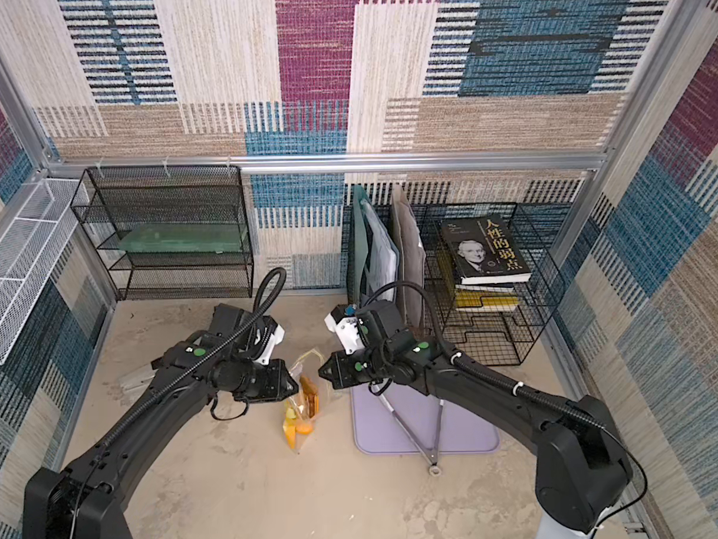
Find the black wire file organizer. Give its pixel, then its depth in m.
(503, 269), 0.954 m
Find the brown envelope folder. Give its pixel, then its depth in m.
(409, 266), 1.024 m
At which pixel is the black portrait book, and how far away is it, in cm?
(483, 251), 99.6 cm
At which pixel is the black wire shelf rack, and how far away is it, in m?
(161, 232), 0.988 m
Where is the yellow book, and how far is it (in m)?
(480, 298), 0.923 m
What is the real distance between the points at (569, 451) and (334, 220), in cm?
78.3
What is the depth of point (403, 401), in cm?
98.4
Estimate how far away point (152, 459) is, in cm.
50.3
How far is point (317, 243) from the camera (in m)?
1.161
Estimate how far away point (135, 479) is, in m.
0.471
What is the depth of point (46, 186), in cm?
92.3
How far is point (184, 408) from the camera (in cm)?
54.2
